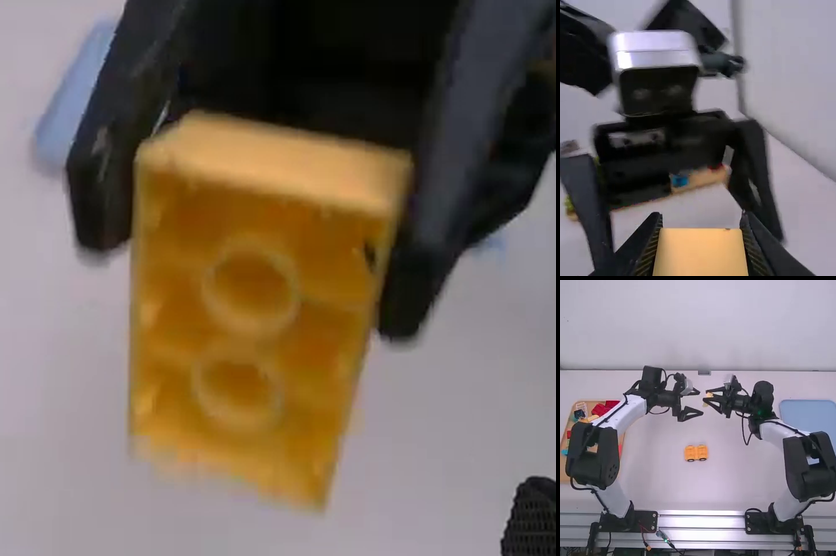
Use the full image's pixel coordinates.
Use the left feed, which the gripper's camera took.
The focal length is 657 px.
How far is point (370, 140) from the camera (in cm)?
13.6
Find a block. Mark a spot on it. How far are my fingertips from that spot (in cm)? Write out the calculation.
Where the fingertips would meet: pixel (195, 518), depth ≈ 9.5 cm
Block: pixel (250, 313), depth ≈ 7.4 cm
Ahead = object depth - fingertip depth = 7.4 - 9.5 = -2.1 cm
Right of the fingertips ≈ 0.6 cm
Down from the fingertips ≈ -3.1 cm
Distance = √(ahead² + right² + down²) = √((-2.1)² + 0.6² + (-3.1)²) = 3.8 cm
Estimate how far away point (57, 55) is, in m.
0.646
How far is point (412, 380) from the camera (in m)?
0.405
